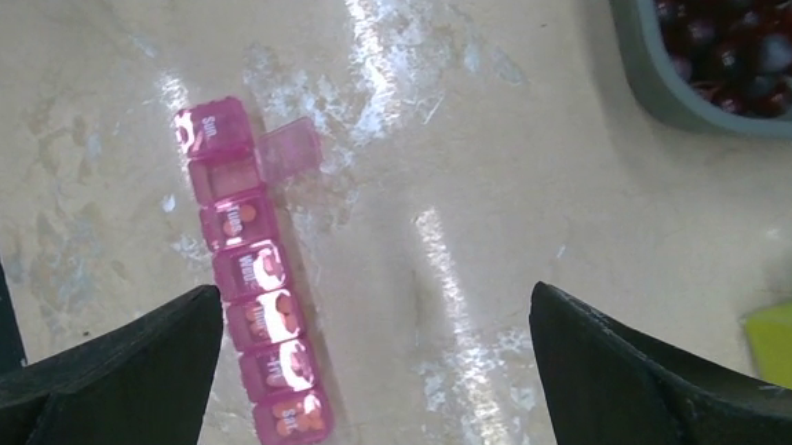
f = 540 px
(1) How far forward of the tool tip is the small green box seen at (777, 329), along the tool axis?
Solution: About 6.4 cm.
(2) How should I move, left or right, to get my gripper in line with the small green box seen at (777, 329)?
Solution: Right.
